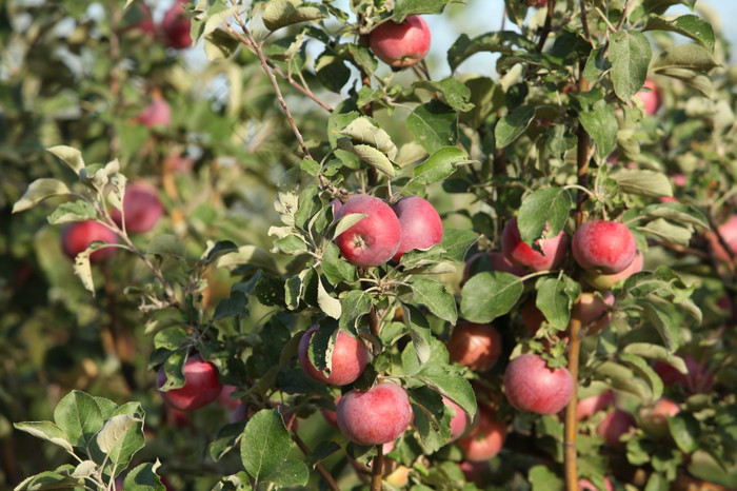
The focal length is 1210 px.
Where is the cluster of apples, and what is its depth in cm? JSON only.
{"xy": [386, 229], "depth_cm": 115.9}
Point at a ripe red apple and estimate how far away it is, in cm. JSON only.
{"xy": [375, 414], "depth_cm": 120.8}
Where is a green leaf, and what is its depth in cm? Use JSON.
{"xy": [264, 444], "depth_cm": 122.3}
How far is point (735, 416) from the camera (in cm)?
158.4
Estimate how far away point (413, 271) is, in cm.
120.3
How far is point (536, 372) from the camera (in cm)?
140.8
